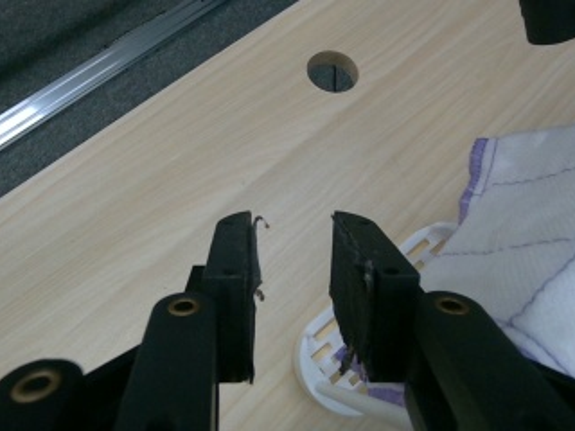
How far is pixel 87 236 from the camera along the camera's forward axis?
0.283m

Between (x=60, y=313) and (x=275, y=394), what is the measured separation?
159mm

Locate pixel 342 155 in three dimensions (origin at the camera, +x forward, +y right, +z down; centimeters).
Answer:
(33.8, 4.6, -5.1)

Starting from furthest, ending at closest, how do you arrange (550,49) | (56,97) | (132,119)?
(56,97) → (550,49) → (132,119)

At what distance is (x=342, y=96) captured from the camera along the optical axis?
14.17 inches

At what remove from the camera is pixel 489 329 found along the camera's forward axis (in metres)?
0.065

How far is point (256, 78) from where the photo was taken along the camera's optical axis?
356mm

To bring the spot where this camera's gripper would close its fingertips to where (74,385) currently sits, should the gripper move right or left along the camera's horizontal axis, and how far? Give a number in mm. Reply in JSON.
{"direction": "left", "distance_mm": 33}

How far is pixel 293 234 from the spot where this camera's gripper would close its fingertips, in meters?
0.192

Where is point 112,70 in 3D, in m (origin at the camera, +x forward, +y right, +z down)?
(1.080, -0.501, -0.414)

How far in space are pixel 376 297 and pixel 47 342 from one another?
0.263 meters

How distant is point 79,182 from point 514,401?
1.041ft

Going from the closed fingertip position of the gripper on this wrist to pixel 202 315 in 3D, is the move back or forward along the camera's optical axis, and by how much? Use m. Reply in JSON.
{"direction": "back", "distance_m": 0.047}

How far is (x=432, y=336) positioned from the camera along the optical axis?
2.50 inches

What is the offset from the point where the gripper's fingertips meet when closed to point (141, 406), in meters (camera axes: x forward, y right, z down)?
(-0.066, -0.021, 0.017)

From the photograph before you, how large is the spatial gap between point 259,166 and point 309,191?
0.047m

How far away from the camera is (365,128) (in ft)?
1.151

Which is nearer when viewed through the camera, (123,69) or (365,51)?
(365,51)

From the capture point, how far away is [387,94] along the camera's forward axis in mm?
368

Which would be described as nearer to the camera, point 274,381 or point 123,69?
point 274,381

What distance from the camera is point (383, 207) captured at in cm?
32.5

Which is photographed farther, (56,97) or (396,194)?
(56,97)

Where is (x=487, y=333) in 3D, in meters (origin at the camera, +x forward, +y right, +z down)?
(0.064, 0.032, 0.019)

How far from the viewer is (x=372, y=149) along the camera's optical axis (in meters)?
0.344

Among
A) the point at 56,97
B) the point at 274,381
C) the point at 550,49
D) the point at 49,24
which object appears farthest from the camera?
the point at 49,24

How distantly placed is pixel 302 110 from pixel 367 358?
29.8 cm

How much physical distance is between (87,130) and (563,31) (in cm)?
108.0
